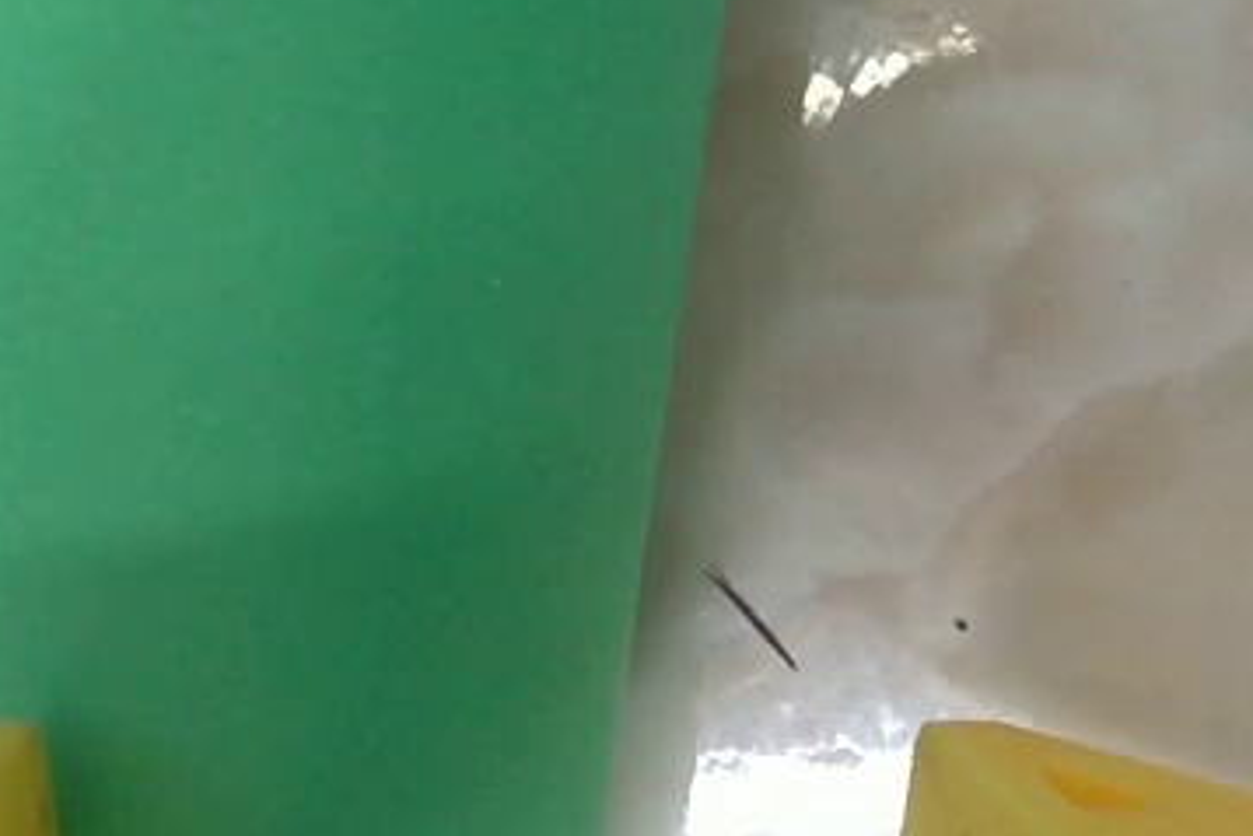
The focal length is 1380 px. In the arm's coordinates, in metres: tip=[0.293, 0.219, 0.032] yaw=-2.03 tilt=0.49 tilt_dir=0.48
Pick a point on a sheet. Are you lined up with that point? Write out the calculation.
Sheet: at (173, 113)
Where the gripper would land: (554, 695)
Gap right in the image ≈ -0.023 m
Gap up in the image ≈ 0.046 m
Image right, in the arm's axes = (cos(yaw), sin(yaw)) = (cos(-2.03), sin(-2.03)) = (-0.443, -0.896)
Image up, in the arm's axes = (-sin(yaw), cos(yaw)) = (0.896, -0.443)
Move = gap right × image right + gap up × image up = -0.023 × (-0.443, -0.896) + 0.046 × (0.896, -0.443) = (0.051, 0.000) m
Target = tip + move = (0.293, 0.219) + (0.051, 0.000) = (0.344, 0.219) m
Length of the move = √(0.051² + 0.000²) = 0.051 m
Lined up (within 0.02 m)? 0.051 ≥ 0.02, so no
